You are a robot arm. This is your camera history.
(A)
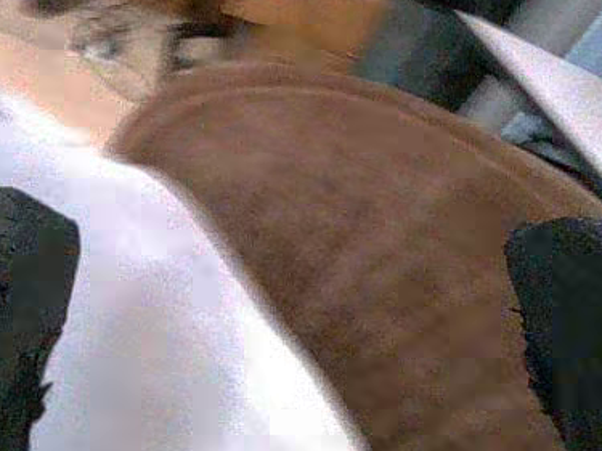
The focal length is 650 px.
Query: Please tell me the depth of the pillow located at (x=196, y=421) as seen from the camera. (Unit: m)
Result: 0.211m
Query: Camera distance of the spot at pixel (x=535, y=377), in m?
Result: 0.101m
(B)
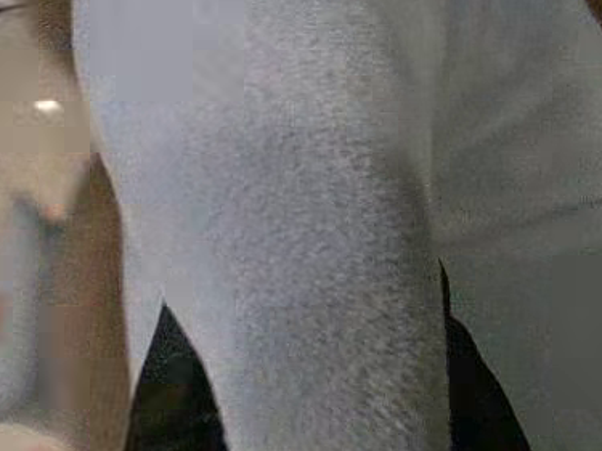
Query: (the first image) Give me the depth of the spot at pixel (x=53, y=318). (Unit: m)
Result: 0.087m
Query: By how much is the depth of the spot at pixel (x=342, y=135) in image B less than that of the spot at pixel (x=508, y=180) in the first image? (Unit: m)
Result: 0.559m
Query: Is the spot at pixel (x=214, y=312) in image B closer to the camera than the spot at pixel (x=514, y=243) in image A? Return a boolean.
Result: true
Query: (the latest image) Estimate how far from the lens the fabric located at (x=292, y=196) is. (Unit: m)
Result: 0.061m
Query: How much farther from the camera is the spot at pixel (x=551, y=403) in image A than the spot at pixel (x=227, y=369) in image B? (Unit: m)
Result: 0.034m
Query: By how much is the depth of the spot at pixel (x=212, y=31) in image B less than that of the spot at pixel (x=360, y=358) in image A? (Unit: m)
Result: 0.548m
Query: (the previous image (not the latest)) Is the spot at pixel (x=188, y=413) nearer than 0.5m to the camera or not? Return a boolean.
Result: true
